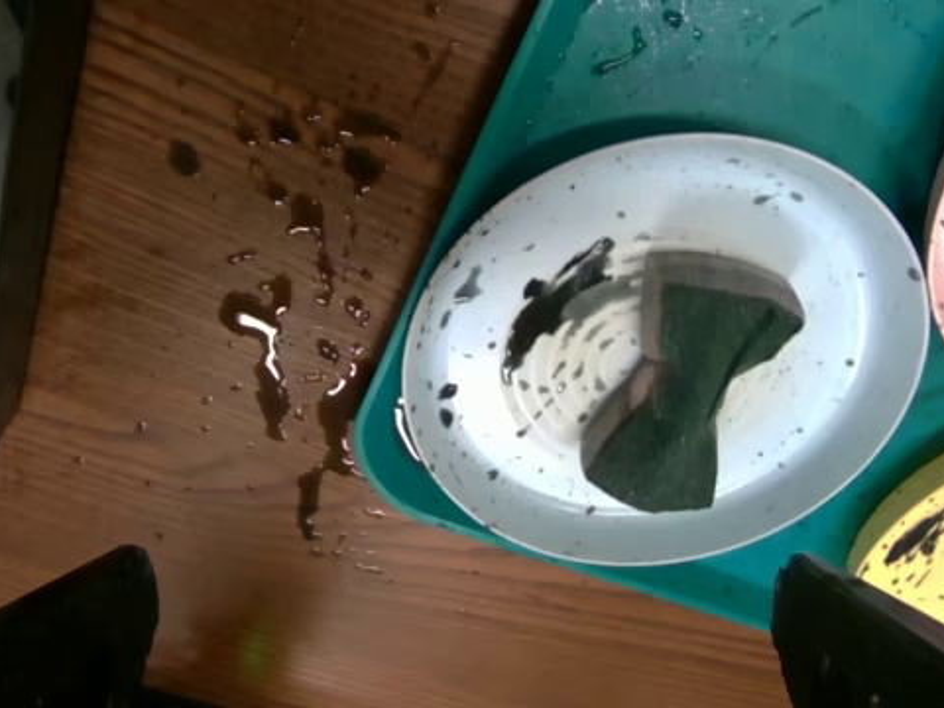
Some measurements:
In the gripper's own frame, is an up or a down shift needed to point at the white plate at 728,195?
up

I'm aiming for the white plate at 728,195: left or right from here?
right

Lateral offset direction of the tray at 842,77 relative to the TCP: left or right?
right

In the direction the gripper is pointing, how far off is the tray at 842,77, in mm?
~142 mm

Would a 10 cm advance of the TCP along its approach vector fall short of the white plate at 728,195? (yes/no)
yes

